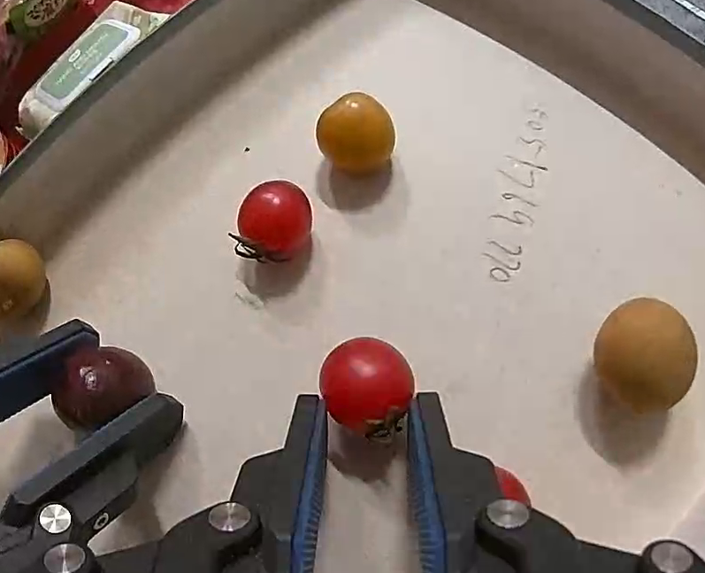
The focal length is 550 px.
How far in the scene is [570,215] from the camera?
141 millimetres

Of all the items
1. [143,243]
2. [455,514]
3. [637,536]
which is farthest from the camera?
[143,243]

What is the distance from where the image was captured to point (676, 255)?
0.436 feet

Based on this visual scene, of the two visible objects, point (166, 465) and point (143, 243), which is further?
point (143, 243)

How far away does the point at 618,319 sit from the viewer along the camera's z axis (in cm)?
11.2

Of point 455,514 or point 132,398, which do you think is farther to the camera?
point 132,398

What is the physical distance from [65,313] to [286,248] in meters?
0.08

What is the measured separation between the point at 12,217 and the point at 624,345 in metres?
0.18

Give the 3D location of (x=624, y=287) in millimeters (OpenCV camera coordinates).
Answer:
(73, 0, 133)

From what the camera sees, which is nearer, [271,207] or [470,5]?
[271,207]

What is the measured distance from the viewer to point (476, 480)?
9.0 cm

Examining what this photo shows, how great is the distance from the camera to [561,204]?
0.14m

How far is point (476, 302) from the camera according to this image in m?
0.14

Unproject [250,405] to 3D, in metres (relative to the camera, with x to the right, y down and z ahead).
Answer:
(-0.027, 0.031, 0.138)

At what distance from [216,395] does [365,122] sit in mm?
83

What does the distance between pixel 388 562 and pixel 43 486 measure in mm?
82

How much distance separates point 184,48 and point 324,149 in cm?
6.3

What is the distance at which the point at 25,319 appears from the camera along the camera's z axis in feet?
0.53

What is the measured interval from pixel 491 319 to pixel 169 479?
95 mm

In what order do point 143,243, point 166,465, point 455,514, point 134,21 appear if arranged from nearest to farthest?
point 455,514 → point 166,465 → point 143,243 → point 134,21

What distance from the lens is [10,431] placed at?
148mm

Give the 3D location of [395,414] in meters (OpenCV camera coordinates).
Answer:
(0.009, 0.028, 0.117)

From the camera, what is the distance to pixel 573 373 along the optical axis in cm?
12.8
